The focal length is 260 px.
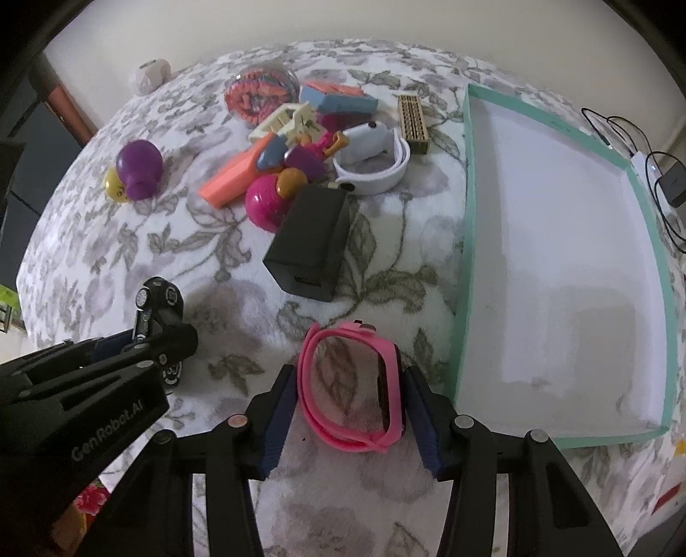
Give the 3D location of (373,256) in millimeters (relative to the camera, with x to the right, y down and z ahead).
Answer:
(16, -27, 158)

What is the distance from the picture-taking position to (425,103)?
0.206m

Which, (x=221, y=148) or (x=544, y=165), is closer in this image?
(x=544, y=165)

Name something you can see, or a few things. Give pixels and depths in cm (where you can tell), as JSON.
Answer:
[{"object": "white watch", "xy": [373, 167], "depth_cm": 18.1}, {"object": "pink wristwatch", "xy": [352, 386], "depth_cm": 13.5}, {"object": "black charger", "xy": [313, 240], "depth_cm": 12.0}, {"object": "teal box", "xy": [467, 214]}]

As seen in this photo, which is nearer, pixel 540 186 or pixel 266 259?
pixel 266 259

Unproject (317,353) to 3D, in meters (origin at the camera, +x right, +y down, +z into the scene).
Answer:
(-0.017, 0.028, 0.141)

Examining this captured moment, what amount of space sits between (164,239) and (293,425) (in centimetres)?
18.1

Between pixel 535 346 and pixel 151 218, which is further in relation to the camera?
pixel 151 218

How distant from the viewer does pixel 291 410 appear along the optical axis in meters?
0.101

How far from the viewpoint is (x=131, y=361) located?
78 millimetres

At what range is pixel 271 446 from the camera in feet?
0.236

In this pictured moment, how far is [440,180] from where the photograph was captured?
0.567 feet

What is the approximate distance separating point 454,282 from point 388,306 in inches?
1.70

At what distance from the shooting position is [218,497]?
0.043 meters

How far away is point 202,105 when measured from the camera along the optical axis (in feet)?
0.841

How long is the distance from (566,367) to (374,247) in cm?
15.0

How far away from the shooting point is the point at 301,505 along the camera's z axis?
0.116 meters

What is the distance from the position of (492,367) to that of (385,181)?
134 mm
